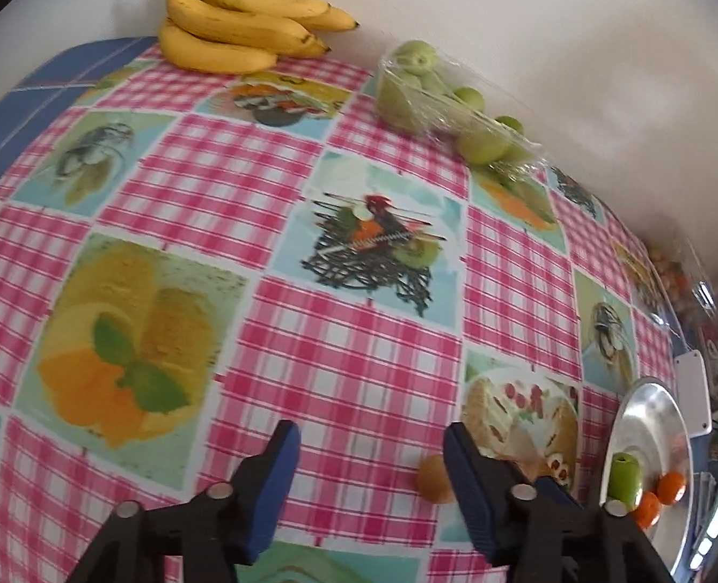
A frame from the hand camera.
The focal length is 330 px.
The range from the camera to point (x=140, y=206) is 17.1 centimeters.
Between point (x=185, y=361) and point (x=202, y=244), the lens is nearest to point (x=185, y=361).
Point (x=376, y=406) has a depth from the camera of 15.8 centimeters.
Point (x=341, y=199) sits 21.6 centimeters from the camera.
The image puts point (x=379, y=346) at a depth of 17.4 centimeters.
